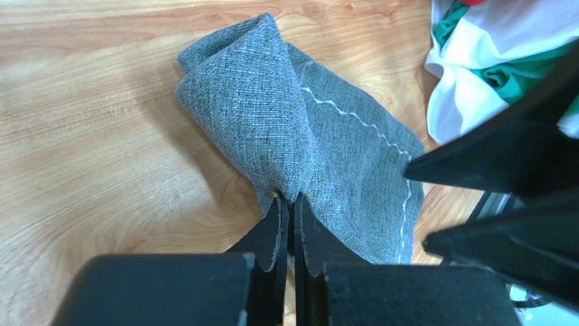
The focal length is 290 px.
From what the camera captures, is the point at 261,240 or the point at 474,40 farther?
the point at 474,40

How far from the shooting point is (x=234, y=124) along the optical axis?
0.134 metres

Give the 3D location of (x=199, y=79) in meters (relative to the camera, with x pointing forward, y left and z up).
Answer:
(0.129, 0.041, 0.038)

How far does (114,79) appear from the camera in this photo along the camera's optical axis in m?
0.133

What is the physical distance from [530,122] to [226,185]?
17.8 centimetres

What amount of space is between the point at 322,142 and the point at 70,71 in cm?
14.3

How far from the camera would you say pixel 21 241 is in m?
0.108

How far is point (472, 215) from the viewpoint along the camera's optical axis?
0.357m

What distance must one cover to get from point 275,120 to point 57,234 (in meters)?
0.100

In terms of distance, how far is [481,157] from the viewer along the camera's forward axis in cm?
18.4

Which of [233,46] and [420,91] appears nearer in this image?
[233,46]

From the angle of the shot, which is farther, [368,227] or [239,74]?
[368,227]

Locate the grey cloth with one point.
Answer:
[320,136]

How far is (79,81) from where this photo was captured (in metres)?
0.125

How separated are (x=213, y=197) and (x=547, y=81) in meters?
0.200

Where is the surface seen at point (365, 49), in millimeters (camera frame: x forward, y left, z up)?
(259, -64, 103)

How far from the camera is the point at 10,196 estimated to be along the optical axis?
10.7cm

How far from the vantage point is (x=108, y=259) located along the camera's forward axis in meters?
0.033
